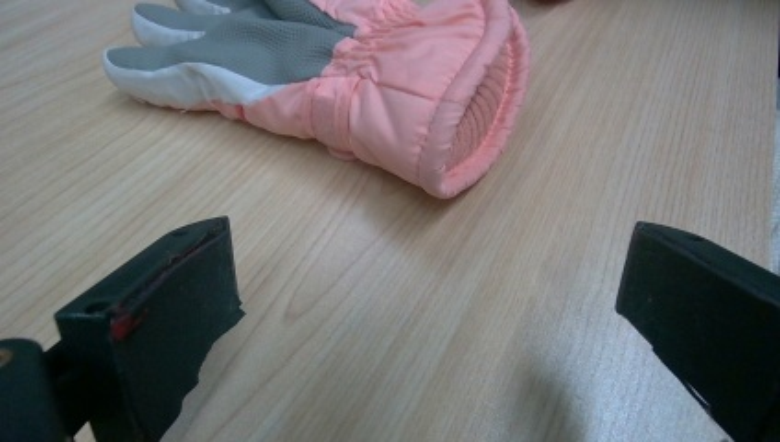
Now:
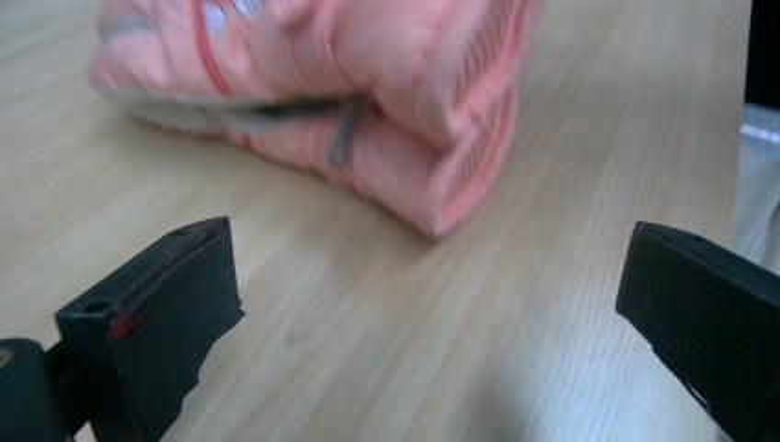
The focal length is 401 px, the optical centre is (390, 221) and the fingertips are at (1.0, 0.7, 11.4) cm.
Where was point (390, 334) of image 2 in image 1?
[396, 308]
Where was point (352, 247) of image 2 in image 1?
[354, 217]
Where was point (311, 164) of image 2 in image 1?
[310, 134]
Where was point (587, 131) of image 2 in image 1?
[605, 92]
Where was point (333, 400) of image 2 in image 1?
[335, 380]
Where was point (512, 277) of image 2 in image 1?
[528, 244]
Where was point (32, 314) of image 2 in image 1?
[20, 297]
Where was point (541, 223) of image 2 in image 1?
[558, 187]
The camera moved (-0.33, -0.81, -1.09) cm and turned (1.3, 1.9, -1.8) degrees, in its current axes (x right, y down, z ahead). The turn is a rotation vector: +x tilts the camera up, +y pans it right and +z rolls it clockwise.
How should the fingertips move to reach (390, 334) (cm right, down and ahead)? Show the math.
Same point in image 1: (396, 308)
Lens distortion: small
With the camera's turn undone = (396, 308) rotated by (-1.3, -1.9, 1.8) degrees = (380, 318)
Disparity in y = 318 - 334 = -16 px
Pixels from centre = 318 - 221 = 97 px
Depth = (focal length · move down - pixels from centre · move ahead) / disparity = (401 · (-0.81) - 97 · (-1.09)) / (-16) = (-324.81 - (-105.73)) / (-16) = -219.08 / (-16) = 13.7 cm
Right of the camera = (x - centre x) · depth / focal length = (390 - 390) · 13.7 / 401 = 0.0 cm
Down from the camera = (y - centre y) · depth / focal length = (334 - 221) · 13.7 / 401 = 3.9 cm
From the fingertips = (right, down, depth) - fingertips = (0.0, 3.9, 13.7) - (1.0, 0.7, 11.4) = (-1.0, 3.2, 2.3) cm
Would the fingertips close on that exact spot? no
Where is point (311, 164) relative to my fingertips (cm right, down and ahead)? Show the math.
Same point in image 1: (310, 134)
Lens distortion: small
With the camera's turn undone = (310, 134) rotated by (-1.3, -1.9, 1.8) degrees = (299, 140)
Disparity in y = 140 - 164 = -24 px
Pixels from centre = 140 - 221 = -81 px
Depth = (focal length · move down - pixels from centre · move ahead) / disparity = (401 · (-0.81) - (-81) · (-1.09)) / (-24) = (-324.81 - 88.29) / (-24) = -413.1 / (-24) = 17.2 cm
Right of the camera = (x - centre x) · depth / focal length = (311 - 390) · 17.2 / 401 = -3.4 cm
Down from the camera = (y - centre y) · depth / focal length = (164 - 221) · 17.2 / 401 = -2.4 cm
From the fingertips = (right, down, depth) - fingertips = (-3.4, -2.4, 17.2) - (1.0, 0.7, 11.4) = (-4.4, -3.1, 5.8) cm
Would the fingertips close on that exact spot? no
